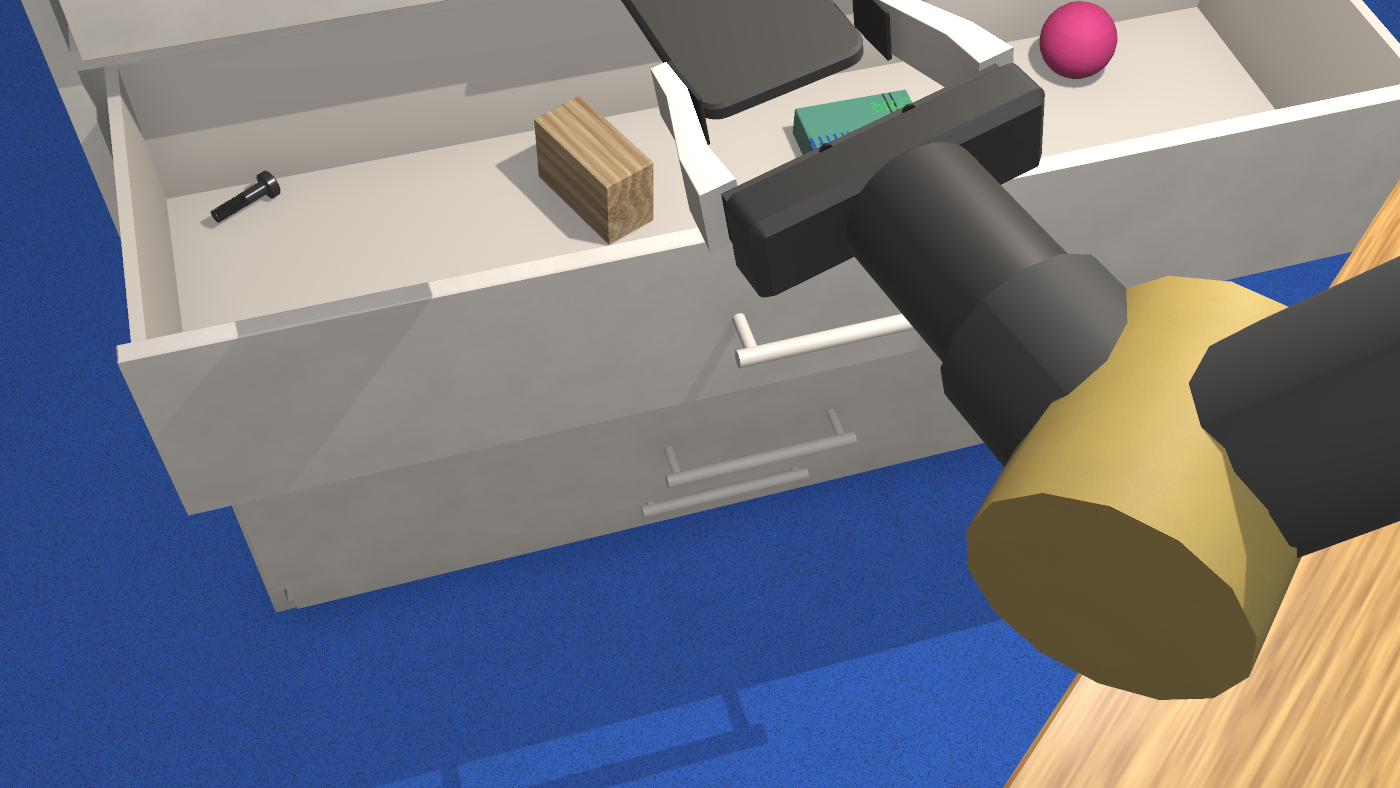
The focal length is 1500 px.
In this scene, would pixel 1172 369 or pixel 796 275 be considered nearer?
pixel 1172 369

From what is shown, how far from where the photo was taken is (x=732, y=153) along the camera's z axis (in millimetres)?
1082

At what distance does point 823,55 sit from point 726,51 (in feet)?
0.126

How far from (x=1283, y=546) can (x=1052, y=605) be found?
6.6 cm

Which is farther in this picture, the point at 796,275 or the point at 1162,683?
the point at 796,275

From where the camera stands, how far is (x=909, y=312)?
49.5cm

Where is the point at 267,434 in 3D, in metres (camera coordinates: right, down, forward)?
(-0.246, 0.023, 0.851)

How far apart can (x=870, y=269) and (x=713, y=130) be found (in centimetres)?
60.4

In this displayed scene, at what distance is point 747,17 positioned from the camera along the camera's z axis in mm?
592

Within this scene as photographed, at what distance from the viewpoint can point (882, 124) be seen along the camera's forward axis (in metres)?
0.524

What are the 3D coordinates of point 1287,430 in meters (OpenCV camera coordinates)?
(0.153, 0.010, 0.391)

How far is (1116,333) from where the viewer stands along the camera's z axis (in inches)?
17.30

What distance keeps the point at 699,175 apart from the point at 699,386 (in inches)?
16.40

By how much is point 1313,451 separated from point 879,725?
3.373ft

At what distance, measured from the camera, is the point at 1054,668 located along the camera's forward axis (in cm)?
141.4

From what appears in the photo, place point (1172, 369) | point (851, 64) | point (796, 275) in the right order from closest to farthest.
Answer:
point (1172, 369), point (796, 275), point (851, 64)

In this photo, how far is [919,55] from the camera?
577mm

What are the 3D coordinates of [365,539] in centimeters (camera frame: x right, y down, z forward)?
(-27.1, 11.8, 121.4)

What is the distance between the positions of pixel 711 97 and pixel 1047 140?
0.592m

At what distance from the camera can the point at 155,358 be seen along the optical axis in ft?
2.548

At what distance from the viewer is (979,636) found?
1.432 metres

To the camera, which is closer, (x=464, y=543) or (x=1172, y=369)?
(x=1172, y=369)

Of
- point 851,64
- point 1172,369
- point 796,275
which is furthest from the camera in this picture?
point 851,64
